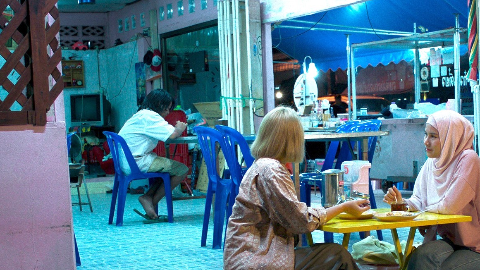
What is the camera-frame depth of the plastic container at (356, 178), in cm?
375.6
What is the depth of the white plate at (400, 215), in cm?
318.8
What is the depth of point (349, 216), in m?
3.227
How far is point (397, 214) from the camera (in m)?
3.236
